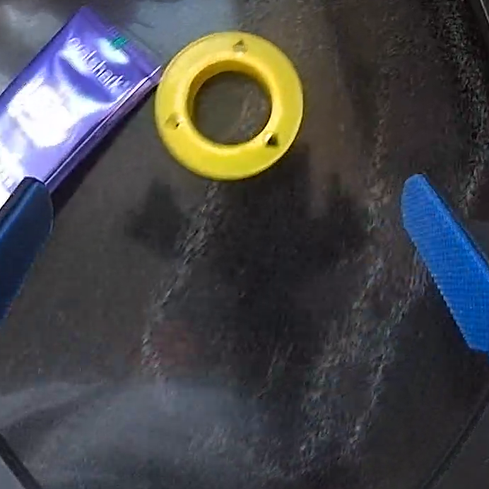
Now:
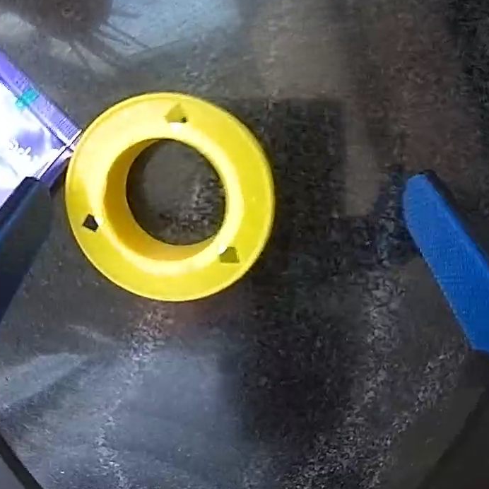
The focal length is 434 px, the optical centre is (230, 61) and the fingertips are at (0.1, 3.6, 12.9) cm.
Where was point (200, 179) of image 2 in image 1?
[248, 101]
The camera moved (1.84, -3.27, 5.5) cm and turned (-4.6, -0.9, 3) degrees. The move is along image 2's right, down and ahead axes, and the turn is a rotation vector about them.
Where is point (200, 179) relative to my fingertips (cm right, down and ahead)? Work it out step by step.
Match in image 1: (248, 101)
Lens distortion: small
Without the rotation = (248, 101) rotated by (4.6, 0.9, -3) degrees = (256, 65)
Disparity in y = 65 − 179 = -114 px
Pixels from centre = 65 − 61 = 4 px
Depth = (focal length × move down − pixels from centre × move ahead) ÷ disparity = (434 × (-3.27) − 4 × 5.5) ÷ (-114) = (-1419.18 − 22) ÷ (-114) = -1441.18 ÷ (-114) = 12.6 cm
Right of the camera = (x − centre x) × depth ÷ focal length = (200 − 230) × 12.6 ÷ 434 = -0.9 cm
Down from the camera = (y − centre y) × depth ÷ focal length = (179 − 61) × 12.6 ÷ 434 = 3.4 cm
Offset = (right, down, depth) − fingertips = (-0.9, 3.4, 12.6) − (0.1, 3.6, 12.9) = (-1.0, -0.2, -0.3) cm
Between the fingers? yes
